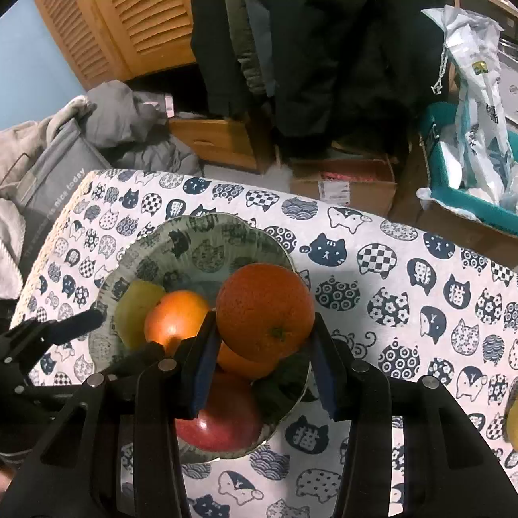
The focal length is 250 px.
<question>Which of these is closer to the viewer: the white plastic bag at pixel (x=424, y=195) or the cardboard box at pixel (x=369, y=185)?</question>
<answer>the white plastic bag</answer>
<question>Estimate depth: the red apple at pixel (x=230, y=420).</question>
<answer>5.1 inches</answer>
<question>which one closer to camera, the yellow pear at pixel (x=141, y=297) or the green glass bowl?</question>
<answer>the yellow pear</answer>
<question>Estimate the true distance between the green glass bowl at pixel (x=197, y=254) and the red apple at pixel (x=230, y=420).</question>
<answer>7.8 inches</answer>
